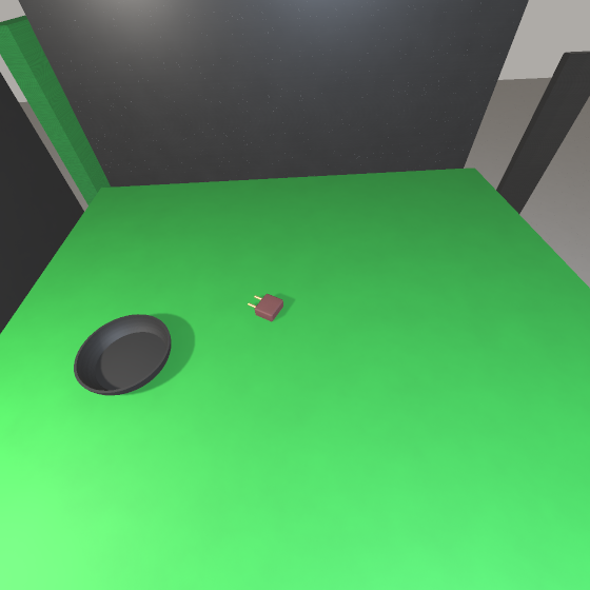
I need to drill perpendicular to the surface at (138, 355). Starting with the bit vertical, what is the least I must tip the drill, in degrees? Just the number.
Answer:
0
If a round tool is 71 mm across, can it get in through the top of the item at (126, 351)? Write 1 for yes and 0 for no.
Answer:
1
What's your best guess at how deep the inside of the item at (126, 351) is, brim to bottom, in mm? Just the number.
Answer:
26
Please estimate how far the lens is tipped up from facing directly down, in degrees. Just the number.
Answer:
42
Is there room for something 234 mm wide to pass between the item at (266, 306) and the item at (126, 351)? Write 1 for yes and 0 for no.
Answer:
0
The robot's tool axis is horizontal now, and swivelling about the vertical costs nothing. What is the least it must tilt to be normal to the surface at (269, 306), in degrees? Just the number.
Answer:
89
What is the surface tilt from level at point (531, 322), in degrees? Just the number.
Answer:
0
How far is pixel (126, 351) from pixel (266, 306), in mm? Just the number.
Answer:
220
